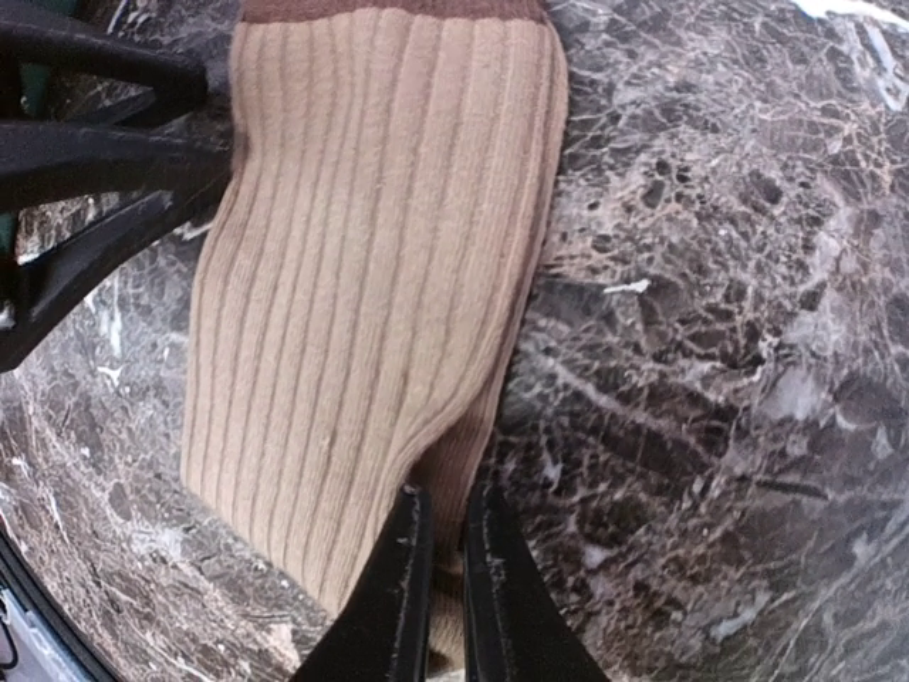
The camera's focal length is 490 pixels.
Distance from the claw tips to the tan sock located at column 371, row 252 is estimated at 53 millimeters.
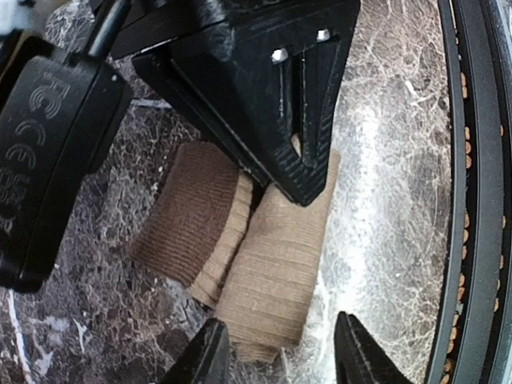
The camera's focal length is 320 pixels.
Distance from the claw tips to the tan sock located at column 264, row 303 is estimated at 16 millimeters.
